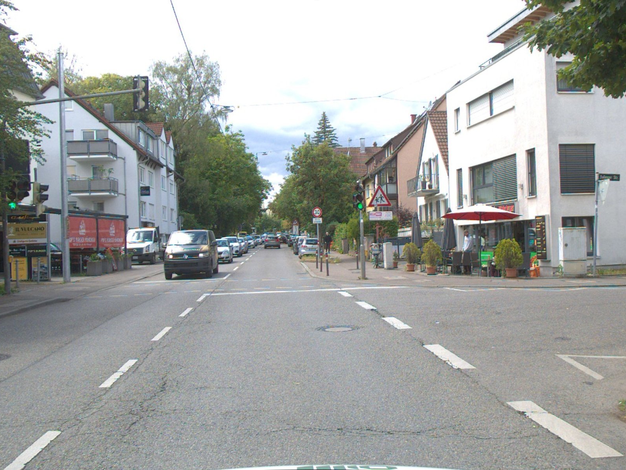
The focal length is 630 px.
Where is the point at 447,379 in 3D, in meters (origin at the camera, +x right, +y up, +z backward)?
(1.48, -1.52, -6.97)

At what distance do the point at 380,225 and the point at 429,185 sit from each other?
17.6 ft

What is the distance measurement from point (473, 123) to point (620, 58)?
2184 centimetres

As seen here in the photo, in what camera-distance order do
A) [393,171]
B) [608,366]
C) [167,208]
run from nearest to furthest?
[608,366] → [393,171] → [167,208]

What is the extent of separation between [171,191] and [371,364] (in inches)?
2161

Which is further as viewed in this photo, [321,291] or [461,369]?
[321,291]

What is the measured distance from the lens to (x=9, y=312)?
13.8 meters

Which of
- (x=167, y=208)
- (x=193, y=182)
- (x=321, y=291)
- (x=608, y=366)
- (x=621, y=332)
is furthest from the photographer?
(x=193, y=182)

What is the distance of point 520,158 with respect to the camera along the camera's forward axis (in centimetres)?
2389

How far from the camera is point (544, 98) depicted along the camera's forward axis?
22074mm

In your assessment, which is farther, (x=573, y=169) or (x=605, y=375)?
(x=573, y=169)

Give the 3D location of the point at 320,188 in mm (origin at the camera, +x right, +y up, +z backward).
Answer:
(460, 2756, -39322)

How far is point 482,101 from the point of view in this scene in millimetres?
27204

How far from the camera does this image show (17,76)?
1602 centimetres

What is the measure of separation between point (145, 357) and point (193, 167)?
215 ft

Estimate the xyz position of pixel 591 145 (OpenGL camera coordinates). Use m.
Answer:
(9.82, 2.99, -22.27)

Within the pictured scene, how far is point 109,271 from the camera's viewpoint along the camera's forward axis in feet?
98.3

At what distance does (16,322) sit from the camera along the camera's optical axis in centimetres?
1266

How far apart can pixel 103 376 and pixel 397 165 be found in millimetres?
46349

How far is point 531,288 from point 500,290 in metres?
1.03

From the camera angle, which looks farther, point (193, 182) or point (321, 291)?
point (193, 182)

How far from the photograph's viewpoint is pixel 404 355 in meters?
8.30

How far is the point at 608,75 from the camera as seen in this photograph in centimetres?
702
